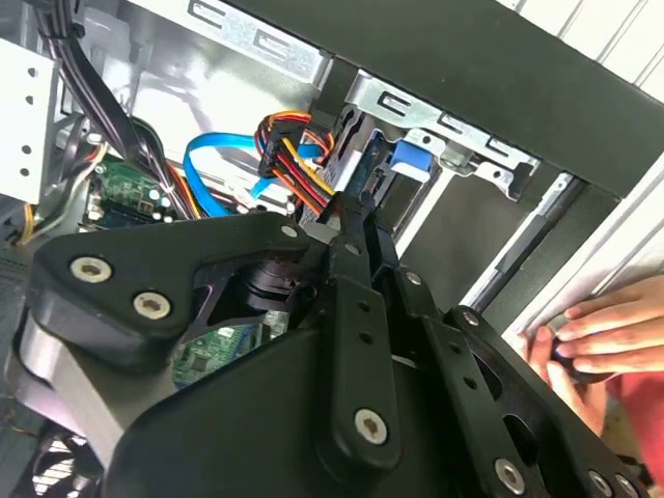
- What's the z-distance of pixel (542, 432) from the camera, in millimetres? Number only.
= 90
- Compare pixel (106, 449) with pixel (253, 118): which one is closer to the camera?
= pixel (106, 449)
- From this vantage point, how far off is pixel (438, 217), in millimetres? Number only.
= 303
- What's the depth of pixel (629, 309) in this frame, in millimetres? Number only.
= 386
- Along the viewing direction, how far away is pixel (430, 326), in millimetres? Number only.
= 98
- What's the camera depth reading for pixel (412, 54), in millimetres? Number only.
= 137
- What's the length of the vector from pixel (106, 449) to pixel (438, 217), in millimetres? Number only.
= 272
